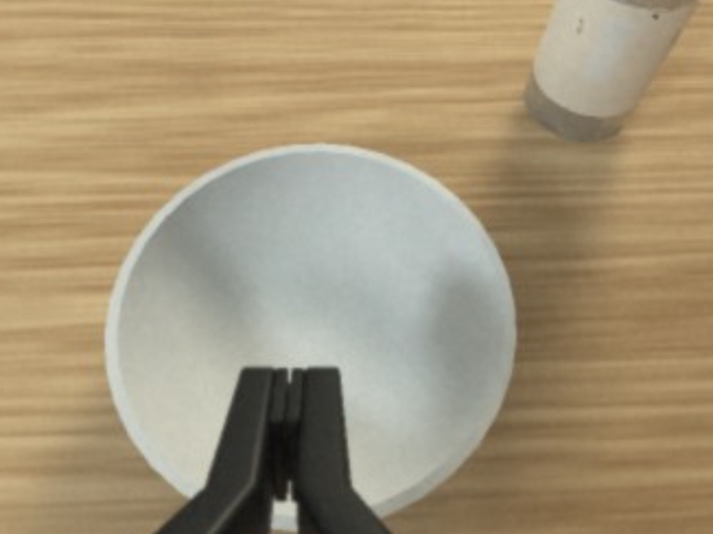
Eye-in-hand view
Estimate the distance between the camera and the bowl @ (316, 296). In metres, please. A rough figure will do. Number only.
Answer: 0.20
Estimate depth: the point at (123, 445). In metres, please. A rough figure will do. Number only.
Answer: 0.18
Which one is deeper in the image, the point at (705, 237) or the point at (152, 29)?
Answer: point at (152, 29)
distance from camera to the point at (243, 165) in metres? A rough figure will do. Number only.
Answer: 0.18
Length of the straight line joining the bowl @ (316, 296) and the point at (123, 445) in metres? A rough figure will do. Number only.
Answer: 0.07
Of the two, the point at (289, 66) and the point at (379, 362), which is closest to the camera?
Answer: point at (379, 362)
